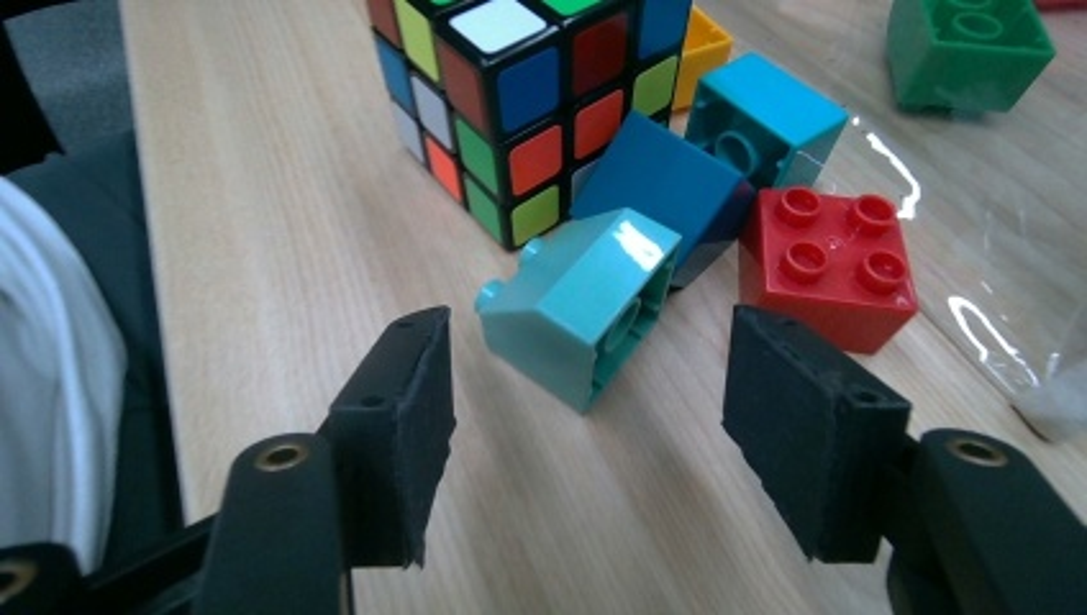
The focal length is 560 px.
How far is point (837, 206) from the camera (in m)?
0.13
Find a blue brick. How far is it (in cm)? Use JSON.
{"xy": [660, 180], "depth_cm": 12.7}
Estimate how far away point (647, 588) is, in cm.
10.5
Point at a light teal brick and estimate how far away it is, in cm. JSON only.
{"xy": [583, 308], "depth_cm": 10.2}
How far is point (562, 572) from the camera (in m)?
0.11
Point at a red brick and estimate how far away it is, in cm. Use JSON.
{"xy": [831, 262], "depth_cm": 12.2}
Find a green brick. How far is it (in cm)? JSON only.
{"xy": [967, 49], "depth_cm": 15.7}
